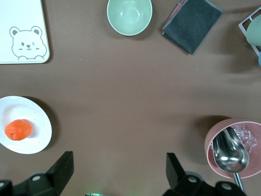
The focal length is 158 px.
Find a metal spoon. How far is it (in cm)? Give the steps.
Position in the image: (230, 153)
Edge pixels: (221, 169), (247, 152)
Size in pixels = √((247 − 221)² + (169 − 152)²) = 31 px
True size ≈ 9.3 cm
Depth = focal length × true size ÷ size in pixels = 158 × 9.3 ÷ 31 = 47.4 cm
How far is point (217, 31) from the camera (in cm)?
46.6
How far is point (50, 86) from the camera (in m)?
0.543
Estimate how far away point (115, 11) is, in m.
0.443
